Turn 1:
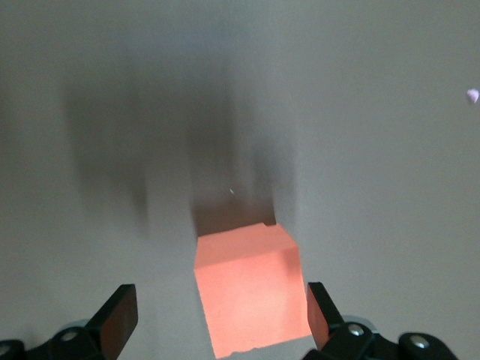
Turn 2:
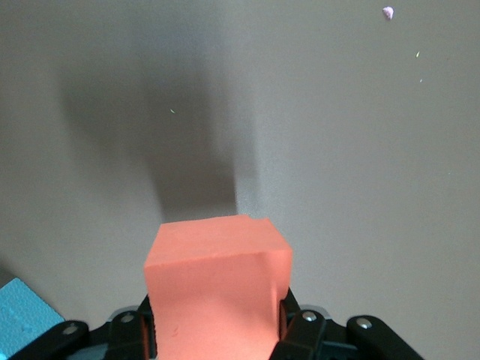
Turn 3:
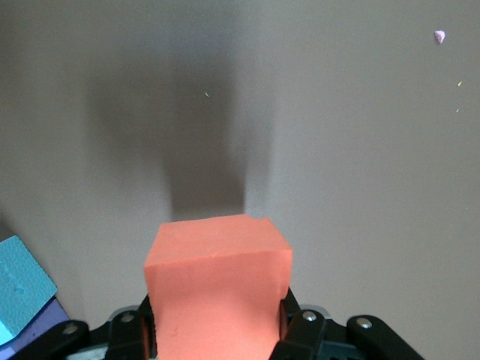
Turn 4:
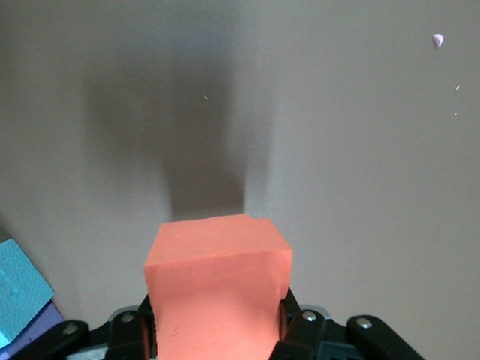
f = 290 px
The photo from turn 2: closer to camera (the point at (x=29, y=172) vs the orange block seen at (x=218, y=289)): The orange block seen at (x=218, y=289)
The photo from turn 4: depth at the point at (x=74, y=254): 23.9 cm
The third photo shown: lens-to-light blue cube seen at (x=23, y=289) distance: 21.4 cm
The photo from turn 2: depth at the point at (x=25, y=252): 24.0 cm
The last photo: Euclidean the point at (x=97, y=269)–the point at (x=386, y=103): 28.6 cm
